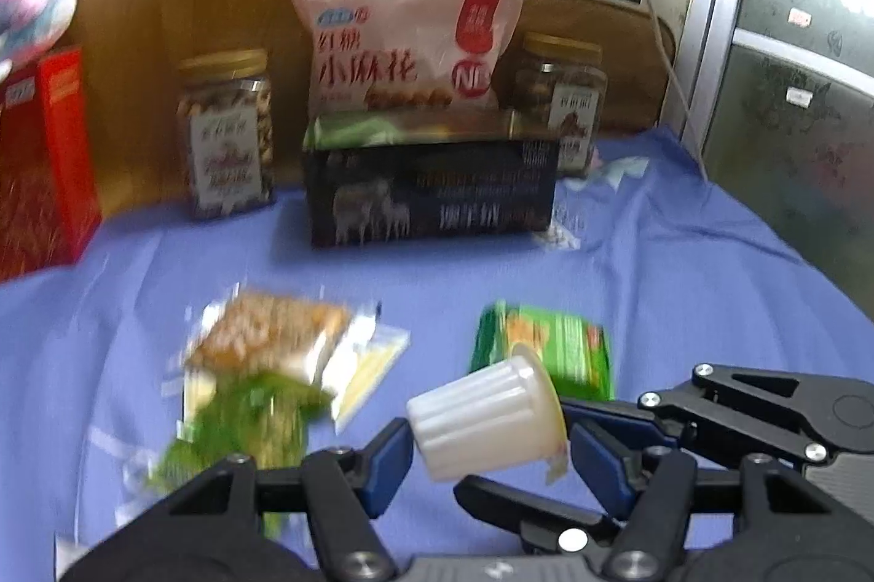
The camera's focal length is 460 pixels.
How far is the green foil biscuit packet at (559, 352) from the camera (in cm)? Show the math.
Actual span ≈ 7.9 cm
Endpoints: (475, 336), (610, 363)
Span in pixels = √((610 − 475)² + (363 − 336)²) = 138 px
Depth = focal length × actual span / span in pixels = 460 × 7.9 / 138 = 26.3 cm
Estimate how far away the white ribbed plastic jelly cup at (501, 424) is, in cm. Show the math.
Actual span ≈ 4.3 cm
Endpoints: (422, 455), (559, 402)
Span in pixels = √((559 − 422)² + (455 − 402)²) = 147 px
Depth = focal length × actual span / span in pixels = 460 × 4.3 / 147 = 13.5 cm
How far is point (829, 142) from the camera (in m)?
0.454
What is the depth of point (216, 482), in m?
0.083
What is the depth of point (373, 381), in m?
0.238
